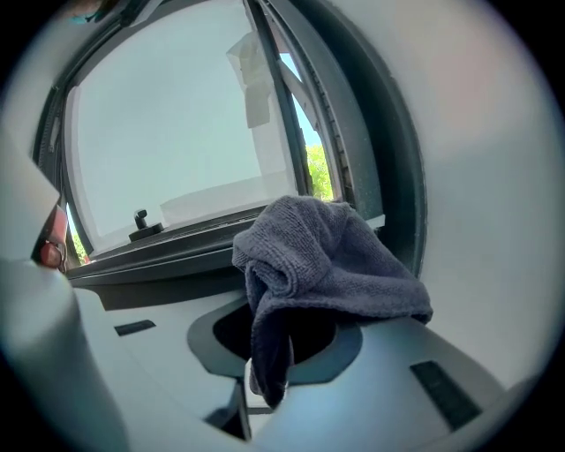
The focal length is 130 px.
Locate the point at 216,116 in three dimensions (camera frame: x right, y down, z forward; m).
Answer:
(-0.140, -0.229, 0.225)

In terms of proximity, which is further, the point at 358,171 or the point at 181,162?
the point at 181,162

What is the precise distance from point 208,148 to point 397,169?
0.322 m

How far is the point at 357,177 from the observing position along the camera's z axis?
0.102m

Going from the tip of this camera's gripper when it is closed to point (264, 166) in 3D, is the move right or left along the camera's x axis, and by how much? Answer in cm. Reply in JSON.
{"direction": "left", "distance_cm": 3.0}

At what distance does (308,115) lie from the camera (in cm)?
15.4

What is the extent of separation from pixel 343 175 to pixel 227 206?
251 millimetres

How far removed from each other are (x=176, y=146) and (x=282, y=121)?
0.241m

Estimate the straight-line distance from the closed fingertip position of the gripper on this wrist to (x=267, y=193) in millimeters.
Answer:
221

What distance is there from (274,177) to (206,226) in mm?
176

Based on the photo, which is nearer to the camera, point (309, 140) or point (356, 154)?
point (356, 154)

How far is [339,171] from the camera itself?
117mm

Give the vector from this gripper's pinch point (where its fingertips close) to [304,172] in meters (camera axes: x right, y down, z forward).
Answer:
(0.050, -0.150, 0.138)

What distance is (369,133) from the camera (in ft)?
0.300

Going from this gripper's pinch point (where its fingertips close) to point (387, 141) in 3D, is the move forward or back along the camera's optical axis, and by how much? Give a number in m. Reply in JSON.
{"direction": "back", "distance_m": 0.019}

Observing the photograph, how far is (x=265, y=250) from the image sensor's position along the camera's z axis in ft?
0.218

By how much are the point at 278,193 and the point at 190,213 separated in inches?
8.38

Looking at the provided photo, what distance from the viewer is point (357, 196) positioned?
0.112 meters

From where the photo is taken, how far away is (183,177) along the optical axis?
0.253 metres

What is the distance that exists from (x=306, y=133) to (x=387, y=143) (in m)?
0.173

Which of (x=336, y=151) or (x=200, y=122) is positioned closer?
(x=336, y=151)

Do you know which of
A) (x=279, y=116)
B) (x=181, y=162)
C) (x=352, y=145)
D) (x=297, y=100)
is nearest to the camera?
(x=352, y=145)

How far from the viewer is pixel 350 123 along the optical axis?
0.091m

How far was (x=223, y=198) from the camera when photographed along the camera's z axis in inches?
11.09

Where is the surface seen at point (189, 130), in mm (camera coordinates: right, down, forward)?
(-205, -207, 225)

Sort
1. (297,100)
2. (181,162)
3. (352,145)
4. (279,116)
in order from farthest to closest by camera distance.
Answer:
1. (181,162)
2. (279,116)
3. (297,100)
4. (352,145)

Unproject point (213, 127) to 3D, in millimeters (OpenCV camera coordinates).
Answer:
(-147, -206, 232)
